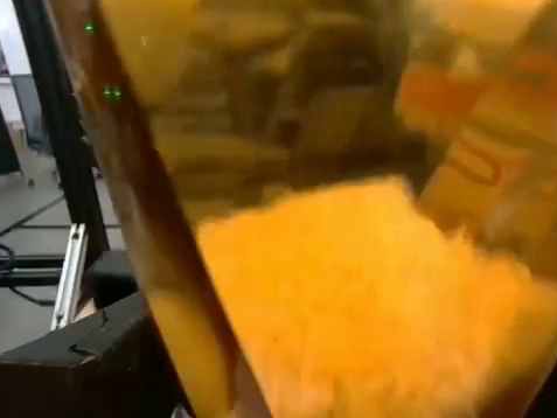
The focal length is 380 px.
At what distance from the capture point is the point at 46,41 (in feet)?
1.613

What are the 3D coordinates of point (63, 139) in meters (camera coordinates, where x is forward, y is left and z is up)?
(0.535, 0.292, 0.095)

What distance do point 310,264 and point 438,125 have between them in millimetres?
28

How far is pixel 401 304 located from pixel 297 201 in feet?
0.072

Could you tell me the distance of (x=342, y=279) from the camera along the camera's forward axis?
0.056 meters

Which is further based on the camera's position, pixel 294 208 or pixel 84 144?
pixel 84 144

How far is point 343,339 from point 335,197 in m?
0.022

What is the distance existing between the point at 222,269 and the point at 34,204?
12.798ft

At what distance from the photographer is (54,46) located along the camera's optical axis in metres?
0.499

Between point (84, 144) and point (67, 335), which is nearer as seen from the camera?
point (67, 335)

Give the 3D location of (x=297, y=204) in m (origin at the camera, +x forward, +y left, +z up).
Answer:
(0.056, -0.003, 0.001)

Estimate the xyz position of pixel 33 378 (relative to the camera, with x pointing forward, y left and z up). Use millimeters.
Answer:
(49, 31, -21)

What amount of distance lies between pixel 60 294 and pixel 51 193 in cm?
357.1

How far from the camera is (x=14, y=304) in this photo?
594 millimetres

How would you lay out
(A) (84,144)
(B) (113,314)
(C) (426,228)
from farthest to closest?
(A) (84,144), (B) (113,314), (C) (426,228)

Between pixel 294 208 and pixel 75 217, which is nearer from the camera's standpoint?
pixel 294 208

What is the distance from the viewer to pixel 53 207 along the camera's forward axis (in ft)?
10.889

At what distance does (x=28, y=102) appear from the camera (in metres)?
3.588

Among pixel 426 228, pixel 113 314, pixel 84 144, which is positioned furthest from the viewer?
pixel 84 144

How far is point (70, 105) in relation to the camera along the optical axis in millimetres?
524

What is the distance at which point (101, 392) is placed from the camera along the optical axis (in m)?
0.062

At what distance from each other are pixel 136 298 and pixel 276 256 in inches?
1.64

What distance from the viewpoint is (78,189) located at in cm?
56.5
